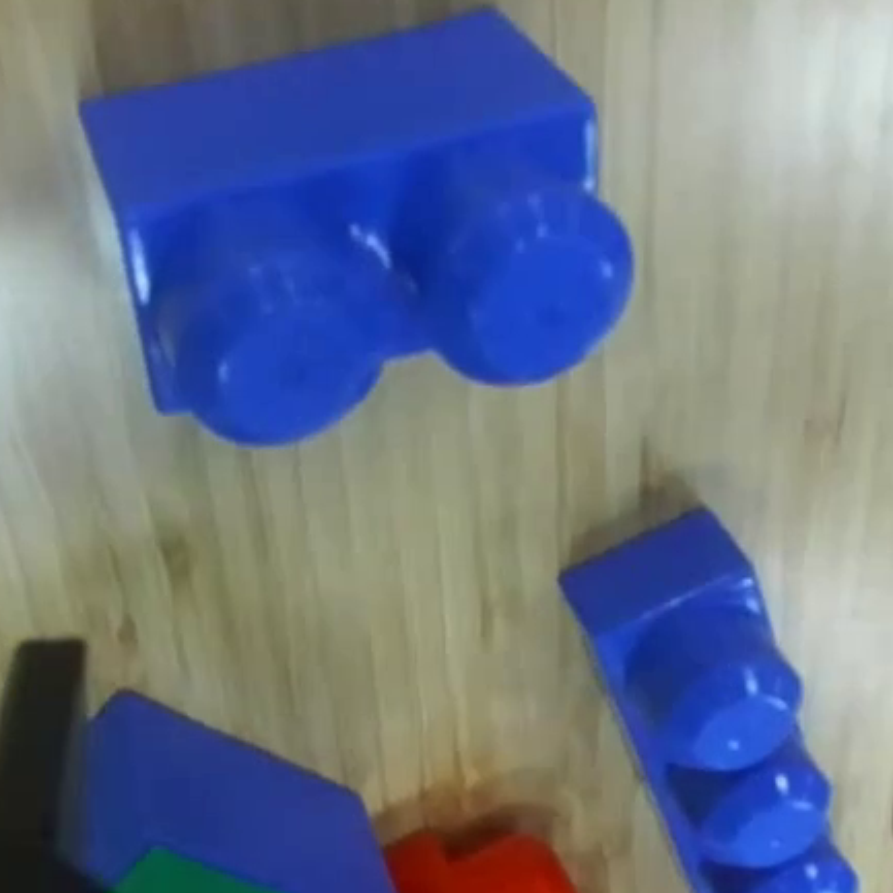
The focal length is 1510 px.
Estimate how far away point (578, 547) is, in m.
0.285
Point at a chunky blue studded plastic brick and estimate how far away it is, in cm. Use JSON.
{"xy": [184, 790], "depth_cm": 27.2}
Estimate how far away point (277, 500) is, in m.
0.266
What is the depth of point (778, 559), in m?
0.297
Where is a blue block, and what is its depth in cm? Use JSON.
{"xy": [359, 209], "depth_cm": 18.1}
